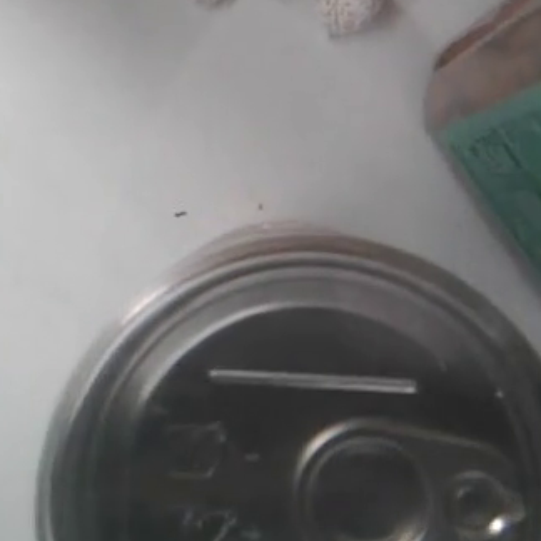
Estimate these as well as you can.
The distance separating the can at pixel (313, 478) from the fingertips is 2 cm.
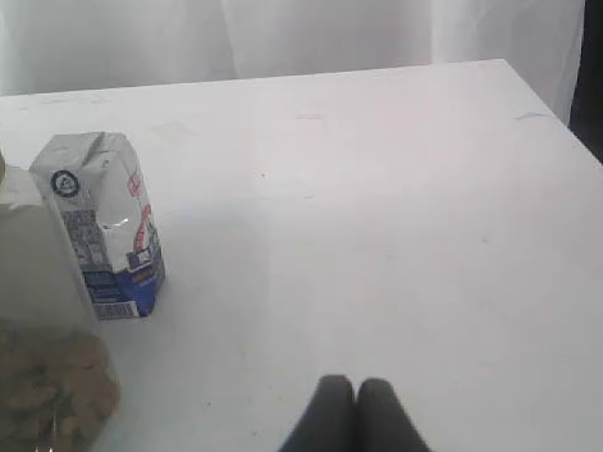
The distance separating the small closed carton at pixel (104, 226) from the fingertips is 27 cm.
